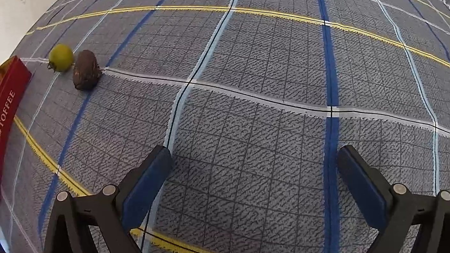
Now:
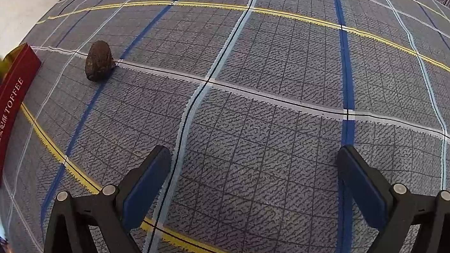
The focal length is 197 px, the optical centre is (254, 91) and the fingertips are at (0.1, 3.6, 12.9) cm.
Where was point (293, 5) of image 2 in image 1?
[274, 3]
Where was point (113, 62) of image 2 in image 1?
[99, 70]
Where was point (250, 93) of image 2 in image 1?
[231, 91]
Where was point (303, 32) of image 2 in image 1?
[285, 30]
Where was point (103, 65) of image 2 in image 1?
[90, 74]
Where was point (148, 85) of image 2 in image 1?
[134, 93]
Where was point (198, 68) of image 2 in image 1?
[181, 71]
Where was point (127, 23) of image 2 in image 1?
[112, 30]
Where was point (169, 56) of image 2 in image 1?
[153, 62]
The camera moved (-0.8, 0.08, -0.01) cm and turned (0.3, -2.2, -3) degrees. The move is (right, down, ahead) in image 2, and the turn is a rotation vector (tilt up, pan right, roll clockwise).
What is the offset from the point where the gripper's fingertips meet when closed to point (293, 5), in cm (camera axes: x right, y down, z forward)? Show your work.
Match in image 1: (274, 3)
Lens distortion: small
Corrected for the turn = (274, 3) rotated by (-0.3, 2.2, 3) degrees = (286, 5)
Parallax in x = 286 - 293 = -7 px, too small to triangulate
Depth by eye ≈ 21.2 cm
Right of the camera ≈ 4.6 cm
Down from the camera ≈ -10.0 cm
Offset = (right, down, depth) - fingertips = (4.6, -10.0, 21.2) - (0.1, 3.6, 12.9) = (4.5, -13.6, 8.3) cm
Would the fingertips close on that exact spot? no
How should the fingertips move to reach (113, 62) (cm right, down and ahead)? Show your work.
Match in image 1: (99, 70)
Lens distortion: too large to triangulate
Depth by eye ≈ 15.1 cm
Right of the camera ≈ -13.5 cm
Down from the camera ≈ -2.8 cm
Offset = (right, down, depth) - fingertips = (-13.5, -2.8, 15.1) - (0.1, 3.6, 12.9) = (-13.6, -6.4, 2.2) cm
Would the fingertips close on that exact spot? no
